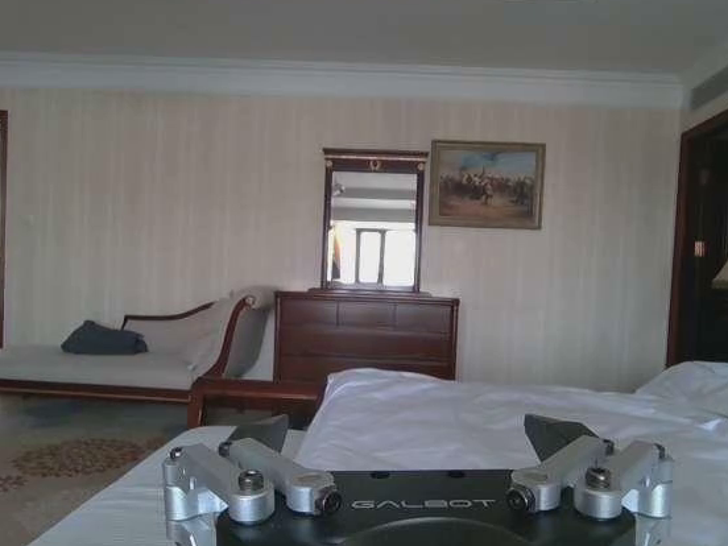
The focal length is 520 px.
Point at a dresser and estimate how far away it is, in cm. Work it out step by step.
Location: (329, 331)
Edges: (276, 334), (455, 339)
Apparent size = √((455 - 276)² + (339 - 334)²) = 179 px
Actual size ≈ 113.5 cm
Depth = focal length × actual size / apparent size = 520 × 113.5 / 179 = 329.7 cm
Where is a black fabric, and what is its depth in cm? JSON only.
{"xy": [91, 338], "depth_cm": 344.6}
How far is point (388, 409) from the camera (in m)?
1.30
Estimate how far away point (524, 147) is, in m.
3.69
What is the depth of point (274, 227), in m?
3.76
